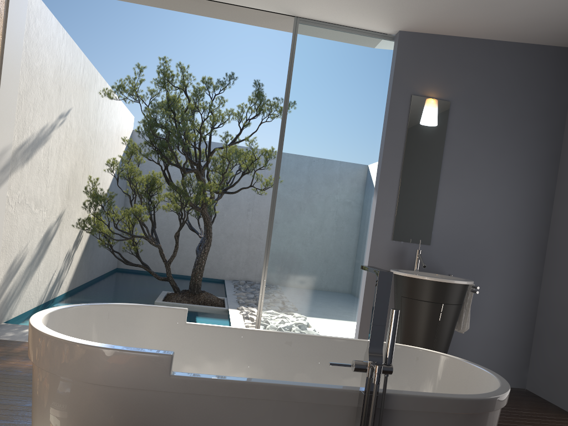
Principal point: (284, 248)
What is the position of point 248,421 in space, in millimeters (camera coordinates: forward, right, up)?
(1771, -127, -626)

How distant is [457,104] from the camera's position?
4.31 m

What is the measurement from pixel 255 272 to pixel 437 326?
22.0 feet

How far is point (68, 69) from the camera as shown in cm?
548

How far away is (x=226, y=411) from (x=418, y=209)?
3052 millimetres

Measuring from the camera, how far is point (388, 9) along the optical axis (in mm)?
3843

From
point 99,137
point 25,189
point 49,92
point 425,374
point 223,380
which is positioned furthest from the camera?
point 99,137

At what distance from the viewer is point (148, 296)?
7.24m

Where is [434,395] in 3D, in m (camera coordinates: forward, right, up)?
(1.86, 0.57, -0.55)

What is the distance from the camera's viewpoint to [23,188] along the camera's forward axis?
4.63 metres

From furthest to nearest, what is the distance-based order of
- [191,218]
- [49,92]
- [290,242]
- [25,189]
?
1. [191,218]
2. [49,92]
3. [25,189]
4. [290,242]

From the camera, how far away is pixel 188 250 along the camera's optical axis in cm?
996

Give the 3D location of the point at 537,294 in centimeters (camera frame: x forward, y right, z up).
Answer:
(452, 234, -42)

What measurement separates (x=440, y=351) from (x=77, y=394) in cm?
283

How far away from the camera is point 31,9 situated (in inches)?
170

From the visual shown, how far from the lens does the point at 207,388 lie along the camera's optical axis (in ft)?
5.64

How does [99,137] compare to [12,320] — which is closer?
[12,320]

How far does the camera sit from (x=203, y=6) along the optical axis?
4.21 metres

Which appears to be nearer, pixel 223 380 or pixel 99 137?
pixel 223 380

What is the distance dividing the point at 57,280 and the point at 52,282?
0.19 meters

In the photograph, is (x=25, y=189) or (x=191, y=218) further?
(x=191, y=218)

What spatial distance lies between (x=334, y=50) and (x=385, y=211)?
1.46m

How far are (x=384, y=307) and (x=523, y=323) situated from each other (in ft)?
11.1
